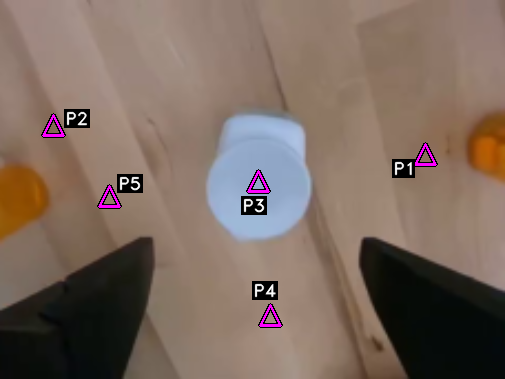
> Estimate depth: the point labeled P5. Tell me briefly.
8.5 inches, roughly.
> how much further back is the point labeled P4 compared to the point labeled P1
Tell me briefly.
1.4 inches farther.
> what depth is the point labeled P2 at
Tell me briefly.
Maybe 8.0 inches.
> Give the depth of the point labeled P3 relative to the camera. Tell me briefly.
Maybe 4.9 inches.
